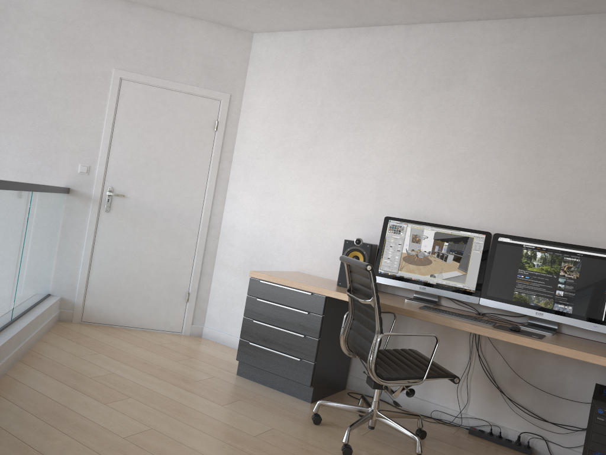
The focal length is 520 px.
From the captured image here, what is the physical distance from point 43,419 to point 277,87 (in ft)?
9.86

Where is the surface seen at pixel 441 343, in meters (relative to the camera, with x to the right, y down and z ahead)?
(0.93, 0.78, 3.54)

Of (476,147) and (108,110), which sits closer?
(476,147)

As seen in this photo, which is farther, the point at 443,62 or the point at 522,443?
the point at 443,62

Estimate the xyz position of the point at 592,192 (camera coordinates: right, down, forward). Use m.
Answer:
(1.73, -0.21, 3.14)

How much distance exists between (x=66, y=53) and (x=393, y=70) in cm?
263

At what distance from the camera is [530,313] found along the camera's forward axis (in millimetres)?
3112

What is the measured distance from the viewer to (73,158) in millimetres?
4310

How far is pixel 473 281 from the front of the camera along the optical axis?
10.9ft

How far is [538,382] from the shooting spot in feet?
10.5

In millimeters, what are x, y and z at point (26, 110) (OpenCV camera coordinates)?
(-2216, -938, 4213)

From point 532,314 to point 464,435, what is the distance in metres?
0.88

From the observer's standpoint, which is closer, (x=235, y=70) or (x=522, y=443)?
(x=522, y=443)

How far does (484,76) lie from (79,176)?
322 centimetres

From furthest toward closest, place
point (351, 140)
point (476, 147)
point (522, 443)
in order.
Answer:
point (351, 140) → point (476, 147) → point (522, 443)

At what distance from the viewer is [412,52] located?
381cm

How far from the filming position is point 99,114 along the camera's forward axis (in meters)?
4.34

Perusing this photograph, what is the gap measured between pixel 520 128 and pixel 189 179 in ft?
8.71

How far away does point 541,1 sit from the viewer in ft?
10.4

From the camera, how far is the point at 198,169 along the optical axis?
454cm

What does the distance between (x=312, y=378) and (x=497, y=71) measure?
235cm

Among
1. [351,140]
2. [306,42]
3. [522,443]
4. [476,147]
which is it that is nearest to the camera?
[522,443]

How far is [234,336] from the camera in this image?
14.6ft
